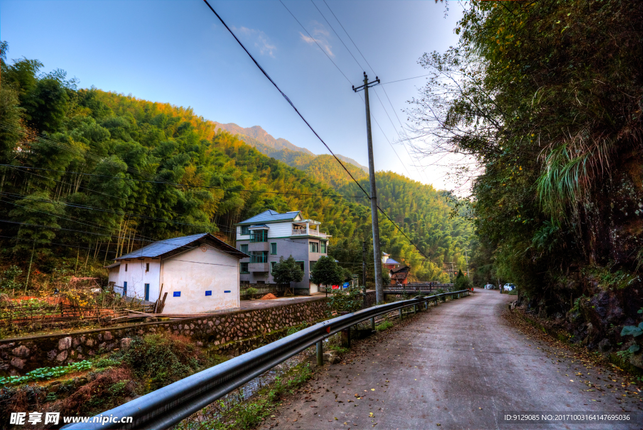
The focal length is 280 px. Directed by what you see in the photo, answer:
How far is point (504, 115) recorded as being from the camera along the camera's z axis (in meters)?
6.56

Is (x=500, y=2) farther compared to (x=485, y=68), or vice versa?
(x=485, y=68)

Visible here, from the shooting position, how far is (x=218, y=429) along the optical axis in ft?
7.72

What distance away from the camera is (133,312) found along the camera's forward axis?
11.9 m

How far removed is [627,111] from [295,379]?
583 centimetres

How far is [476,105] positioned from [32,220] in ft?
75.4

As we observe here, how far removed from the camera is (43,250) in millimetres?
17125

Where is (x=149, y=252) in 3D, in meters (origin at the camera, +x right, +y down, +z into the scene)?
(-9.35, 2.03, 15.30)

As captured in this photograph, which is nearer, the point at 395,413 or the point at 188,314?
the point at 395,413

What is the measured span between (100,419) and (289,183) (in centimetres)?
2390

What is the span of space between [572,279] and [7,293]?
1862 centimetres

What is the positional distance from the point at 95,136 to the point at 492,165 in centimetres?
2602

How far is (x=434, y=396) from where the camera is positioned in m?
3.01

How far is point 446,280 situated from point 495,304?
5345 cm

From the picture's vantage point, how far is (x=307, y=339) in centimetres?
382

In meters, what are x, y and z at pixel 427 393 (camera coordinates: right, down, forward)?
(1.16, 1.95, 3.08)

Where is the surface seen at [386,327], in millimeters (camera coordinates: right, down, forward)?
(1721, 2969, 7465)

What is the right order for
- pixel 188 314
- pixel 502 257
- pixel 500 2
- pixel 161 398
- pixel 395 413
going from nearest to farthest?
pixel 161 398, pixel 395 413, pixel 500 2, pixel 502 257, pixel 188 314

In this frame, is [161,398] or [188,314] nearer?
[161,398]

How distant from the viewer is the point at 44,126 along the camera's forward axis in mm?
20297

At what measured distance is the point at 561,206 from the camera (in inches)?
188

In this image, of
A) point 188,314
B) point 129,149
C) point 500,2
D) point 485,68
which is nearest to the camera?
point 500,2

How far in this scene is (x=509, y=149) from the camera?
600 cm
